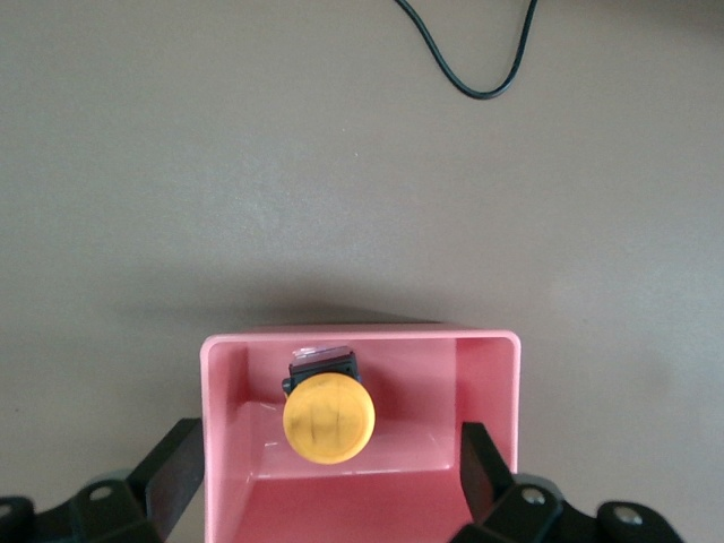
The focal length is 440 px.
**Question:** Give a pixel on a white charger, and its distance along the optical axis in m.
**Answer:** not in the image

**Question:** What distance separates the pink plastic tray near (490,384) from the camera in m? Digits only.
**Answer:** 0.23

